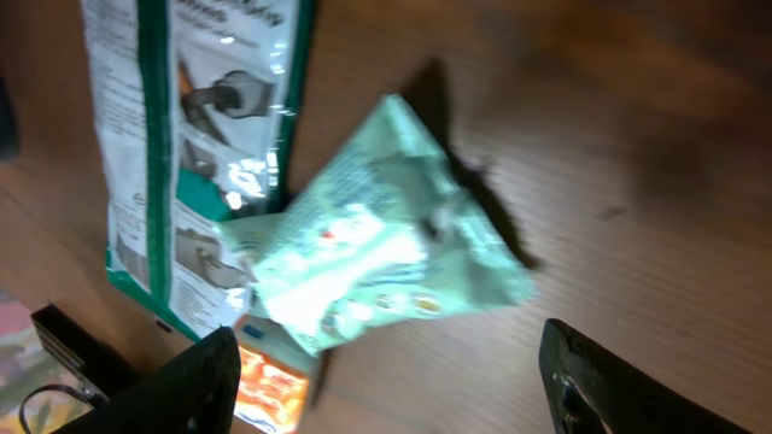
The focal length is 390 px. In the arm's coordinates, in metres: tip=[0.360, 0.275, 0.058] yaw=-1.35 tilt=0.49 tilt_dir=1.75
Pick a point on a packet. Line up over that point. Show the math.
Packet: pixel (384, 252)
Going straight down, the gripper lands at: (443, 275)
Gap right in the image: about -0.019 m
Gap up in the image: about 0.006 m
Image right, in the arm's axes = (cos(yaw), sin(yaw)) = (cos(-1.35), sin(-1.35)) = (0.219, -0.976)
Image up, in the arm's axes = (-sin(yaw), cos(yaw)) = (0.976, 0.219)
Move = gap right * image right + gap up * image up = -0.019 * (0.219, -0.976) + 0.006 * (0.976, 0.219) = (0.002, 0.020) m
New position = tip + move = (0.360, 0.275) + (0.002, 0.020) = (0.362, 0.295) m
Length of the move = sqrt(0.002^2 + 0.020^2) = 0.02010 m
Lined up to begin with (within 0.02 m)? 0.02010 >= 0.02, so no
